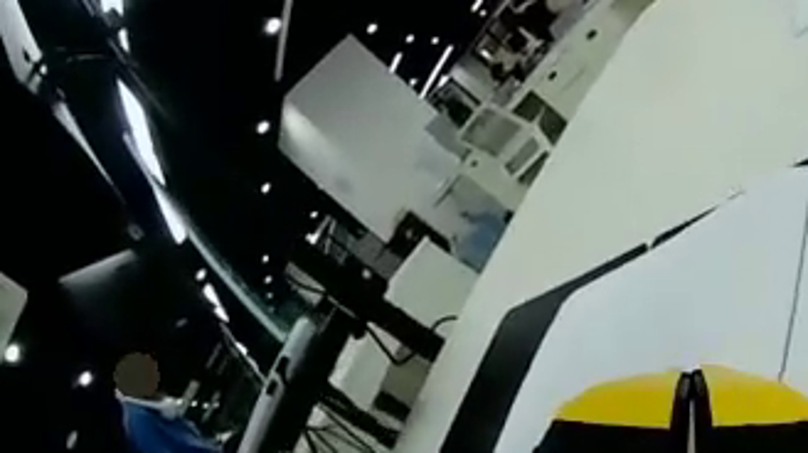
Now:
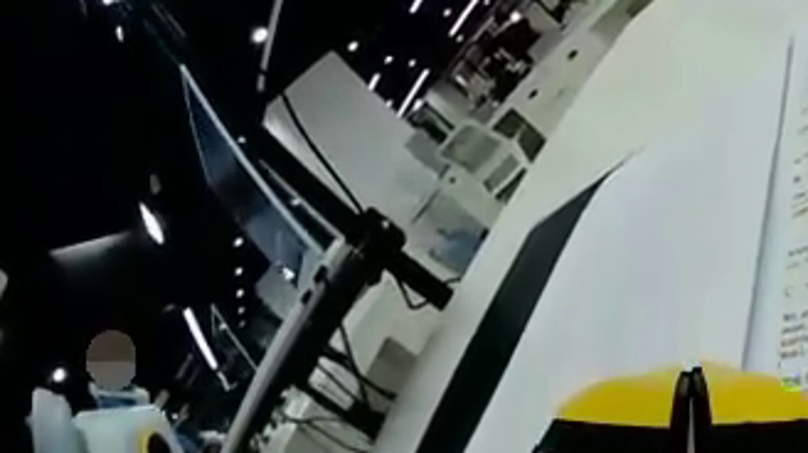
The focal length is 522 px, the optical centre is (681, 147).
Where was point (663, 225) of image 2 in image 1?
hidden
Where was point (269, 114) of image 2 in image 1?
[287, 104]
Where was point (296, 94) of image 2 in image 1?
[315, 79]
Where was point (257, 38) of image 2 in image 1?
[270, 29]
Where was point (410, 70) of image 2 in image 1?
[432, 48]
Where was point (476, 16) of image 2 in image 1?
out of view
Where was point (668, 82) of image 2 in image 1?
[666, 139]
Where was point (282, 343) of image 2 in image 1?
[259, 425]
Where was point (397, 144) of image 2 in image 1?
[418, 128]
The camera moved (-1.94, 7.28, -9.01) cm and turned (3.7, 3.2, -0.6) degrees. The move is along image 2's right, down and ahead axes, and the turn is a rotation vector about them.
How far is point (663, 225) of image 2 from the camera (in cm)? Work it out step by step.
Same point in image 1: hidden, so can't triangulate
Depth by eye ≈ 23.5 cm
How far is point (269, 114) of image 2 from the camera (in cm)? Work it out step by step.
Same point in image 1: (287, 104)
Lens distortion: too large to triangulate
Depth by eye ≈ 361.1 cm
